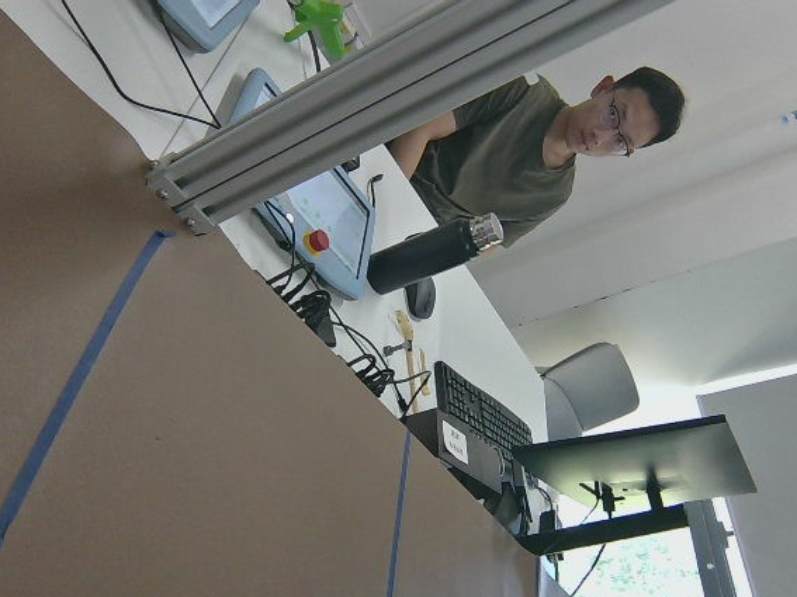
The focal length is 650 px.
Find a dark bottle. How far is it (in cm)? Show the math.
Position in the image: (447, 246)
Opposite edges: (426, 231), (441, 271)
Size in the image = √((441 - 426)² + (271 - 231)²) = 43 px
True size ≈ 6.7 cm
Distance from the camera = focal length × true size / size in the image = 650 × 6.7 / 43 = 101.3 cm
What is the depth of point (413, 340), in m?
1.162
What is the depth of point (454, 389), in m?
1.212
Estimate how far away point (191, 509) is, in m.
0.488
